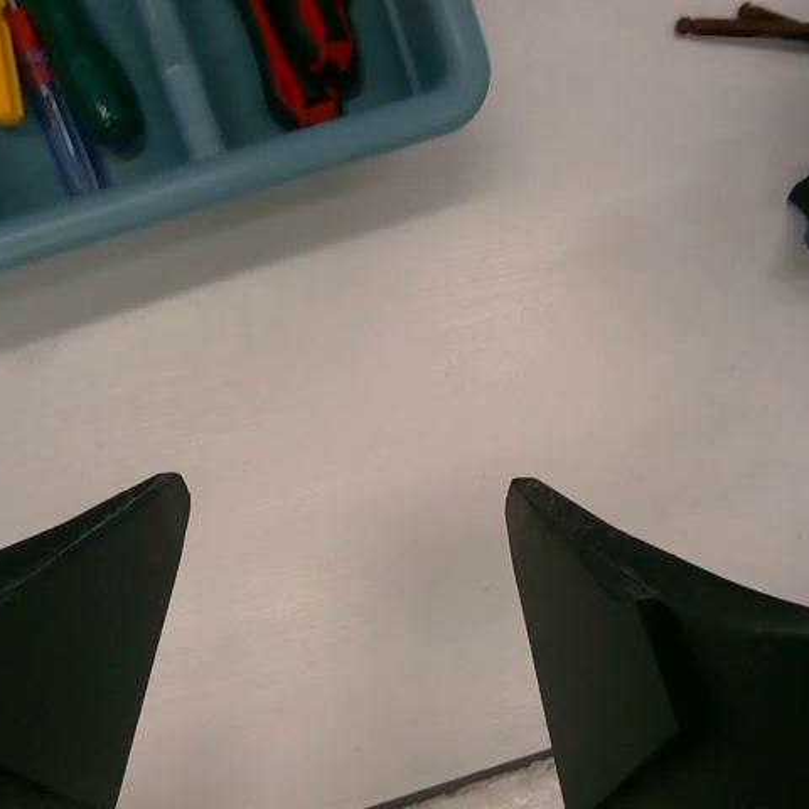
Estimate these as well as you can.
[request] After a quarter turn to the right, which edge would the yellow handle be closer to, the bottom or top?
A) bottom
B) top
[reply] B
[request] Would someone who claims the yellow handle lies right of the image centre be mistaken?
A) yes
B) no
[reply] A
